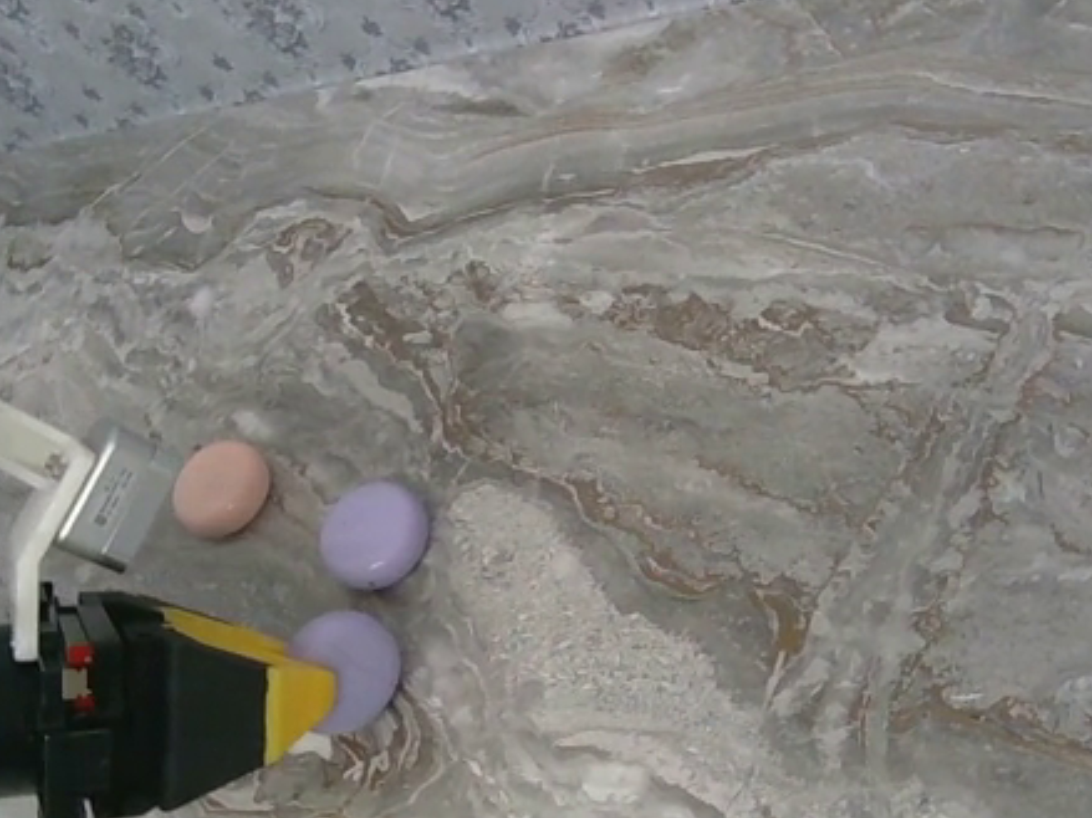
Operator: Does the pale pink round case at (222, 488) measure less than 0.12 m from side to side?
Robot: yes
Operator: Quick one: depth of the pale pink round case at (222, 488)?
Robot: 46.0 cm
